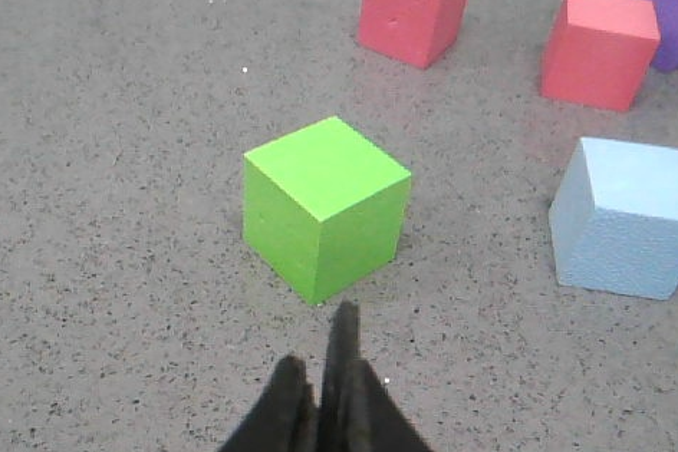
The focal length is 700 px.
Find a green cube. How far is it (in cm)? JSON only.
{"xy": [325, 195], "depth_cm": 32.7}
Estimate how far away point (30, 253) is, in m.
0.368
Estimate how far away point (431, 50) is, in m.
0.521
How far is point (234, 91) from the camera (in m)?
0.487
